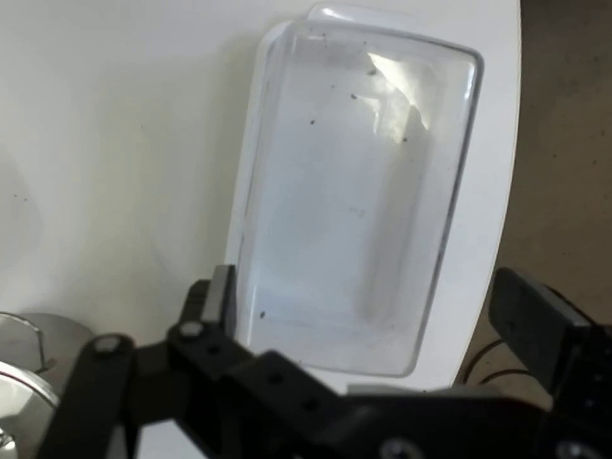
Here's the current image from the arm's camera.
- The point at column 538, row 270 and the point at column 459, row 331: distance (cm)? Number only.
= 96.3
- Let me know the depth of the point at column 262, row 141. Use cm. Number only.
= 25.2
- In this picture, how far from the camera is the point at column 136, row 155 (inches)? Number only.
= 10.3
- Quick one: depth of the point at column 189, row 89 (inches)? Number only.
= 10.1
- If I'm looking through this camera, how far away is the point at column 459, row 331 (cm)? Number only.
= 27.6
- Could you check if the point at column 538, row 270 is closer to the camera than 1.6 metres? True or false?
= True.
